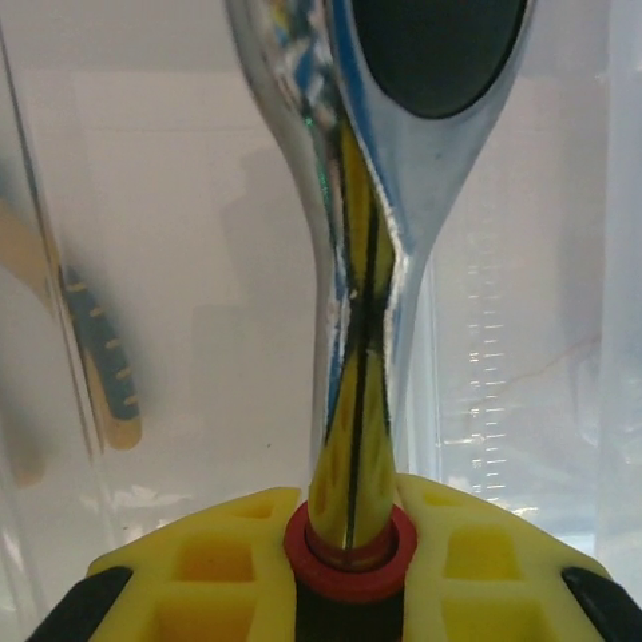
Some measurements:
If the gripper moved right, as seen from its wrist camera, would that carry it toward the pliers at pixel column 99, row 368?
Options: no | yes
no
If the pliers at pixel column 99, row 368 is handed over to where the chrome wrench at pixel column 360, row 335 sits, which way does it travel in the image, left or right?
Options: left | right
right
